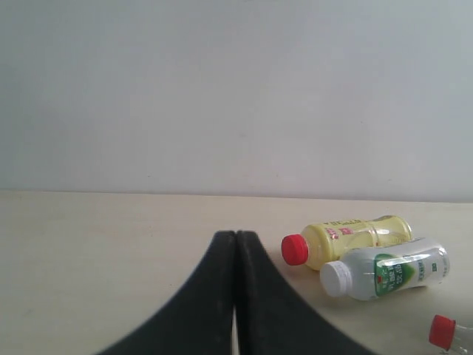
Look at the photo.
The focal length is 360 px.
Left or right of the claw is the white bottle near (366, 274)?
right

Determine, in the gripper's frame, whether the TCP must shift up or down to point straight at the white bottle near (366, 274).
down

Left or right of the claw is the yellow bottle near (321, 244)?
right

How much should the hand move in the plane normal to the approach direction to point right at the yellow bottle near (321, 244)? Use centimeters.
11.4 cm to the right, then 20.4 cm down

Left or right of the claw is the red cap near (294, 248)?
right

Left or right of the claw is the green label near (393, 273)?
right

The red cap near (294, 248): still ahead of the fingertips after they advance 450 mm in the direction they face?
no

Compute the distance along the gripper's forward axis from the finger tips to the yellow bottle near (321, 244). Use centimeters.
31.8 cm

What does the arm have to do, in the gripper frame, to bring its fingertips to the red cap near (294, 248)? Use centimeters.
7.8 cm to the right, then 21.0 cm down, then 31.8 cm forward

